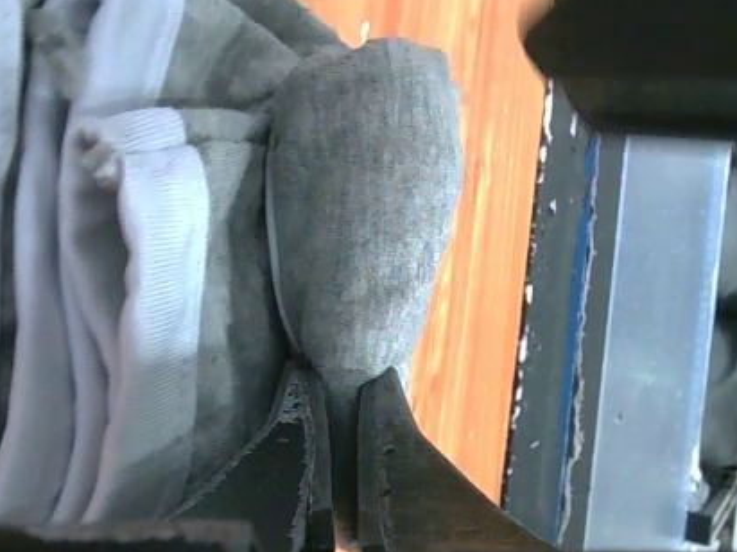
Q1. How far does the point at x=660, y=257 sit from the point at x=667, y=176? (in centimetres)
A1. ~5.5 centimetres.

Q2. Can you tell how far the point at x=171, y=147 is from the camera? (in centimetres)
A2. ~9.9 centimetres.

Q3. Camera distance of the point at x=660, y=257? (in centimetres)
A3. ~53.2 centimetres.

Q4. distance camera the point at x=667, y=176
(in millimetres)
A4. ~533 millimetres.

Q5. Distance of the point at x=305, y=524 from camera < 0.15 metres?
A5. Yes.

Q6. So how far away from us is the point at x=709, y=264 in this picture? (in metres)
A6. ~0.733 metres.

